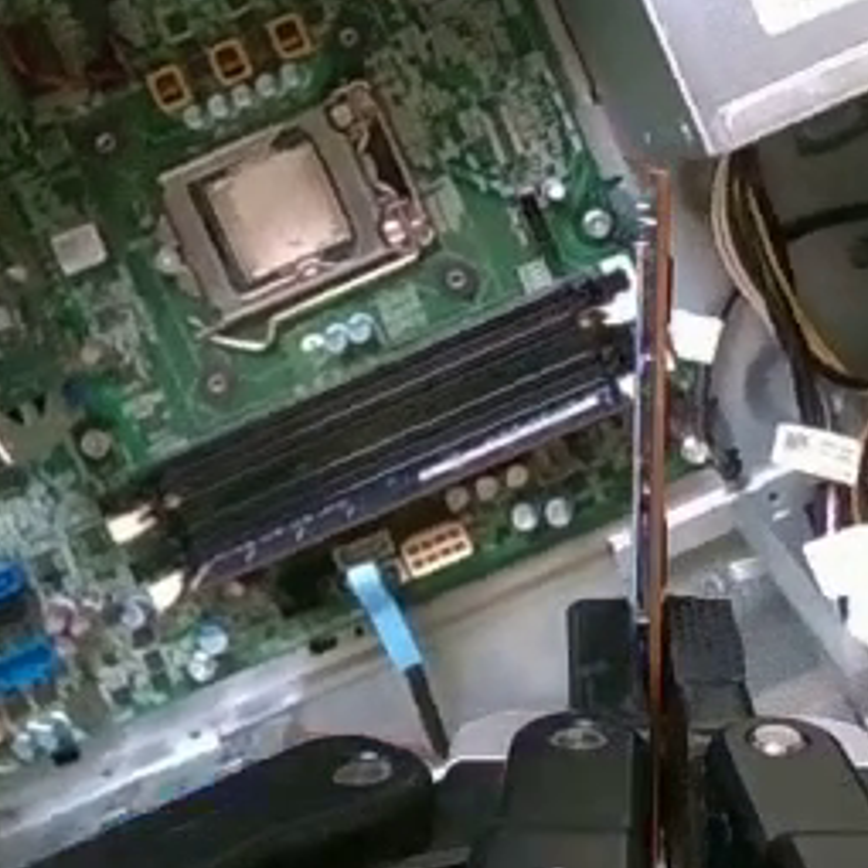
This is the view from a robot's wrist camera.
Set the gripper width for the processor socket: how wide is it? Use a full sentence.
Answer:
The true width of the processor socket is 6.7 cm.
Distance of the green motherboard from the lens? Use a full sentence.
Answer:
In camera coordinates, the green motherboard has a depth of 38.0 cm.
